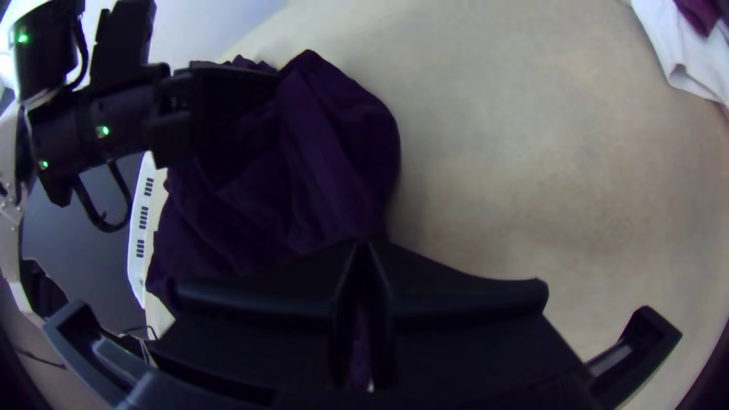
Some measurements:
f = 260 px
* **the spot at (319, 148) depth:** 15.1 centimeters
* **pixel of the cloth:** (334, 152)
